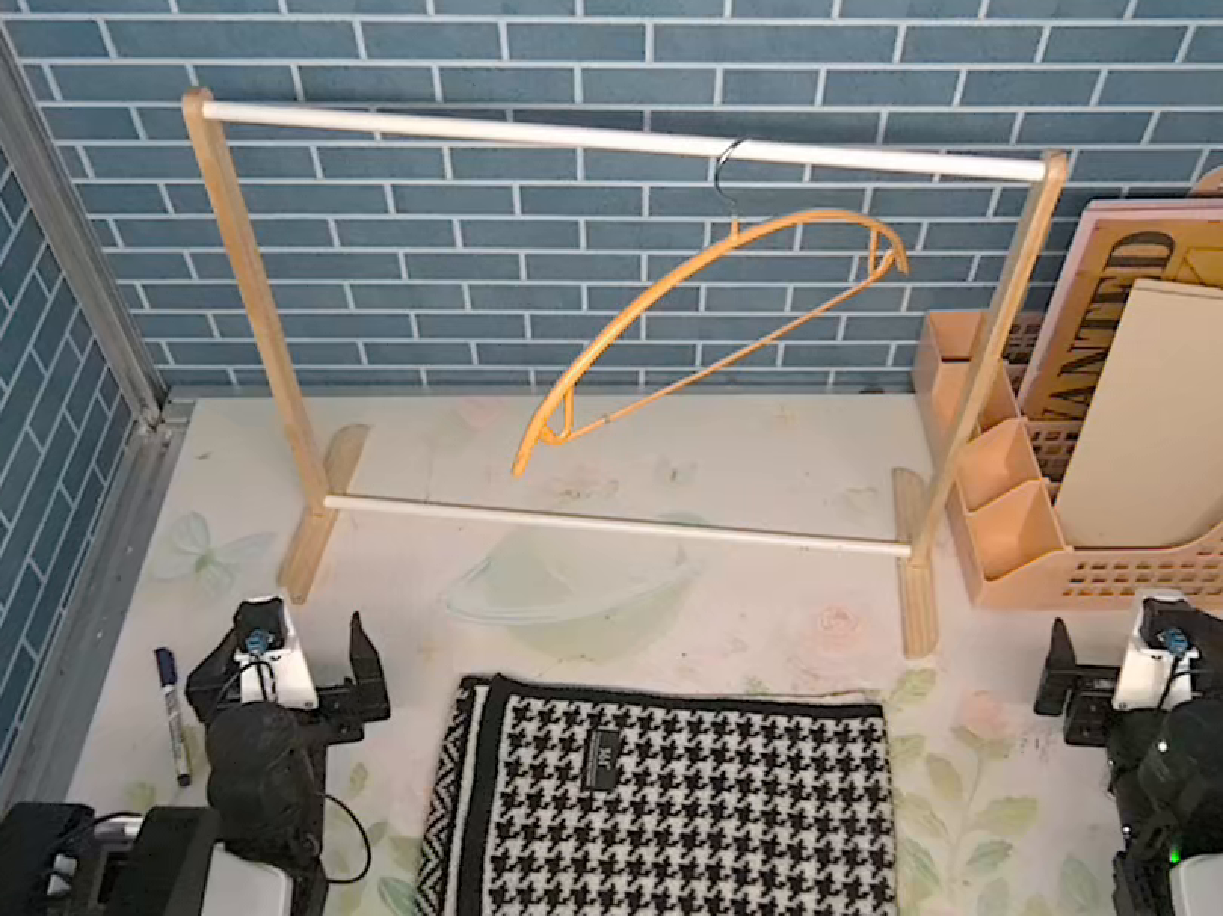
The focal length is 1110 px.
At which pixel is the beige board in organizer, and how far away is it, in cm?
(1216, 382), 93.8 cm
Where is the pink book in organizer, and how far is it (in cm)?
(1118, 245), 97.2 cm
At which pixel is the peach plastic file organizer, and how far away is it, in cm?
(1217, 421), 95.6 cm
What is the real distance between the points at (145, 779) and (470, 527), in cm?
36.9
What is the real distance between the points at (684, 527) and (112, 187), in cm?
64.5
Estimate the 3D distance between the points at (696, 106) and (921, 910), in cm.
71.1
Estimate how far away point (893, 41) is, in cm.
96.3
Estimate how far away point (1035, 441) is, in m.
1.102
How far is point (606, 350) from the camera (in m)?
0.792
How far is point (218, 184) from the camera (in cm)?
82.0
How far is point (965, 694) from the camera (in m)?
1.003
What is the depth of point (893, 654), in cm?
102.7
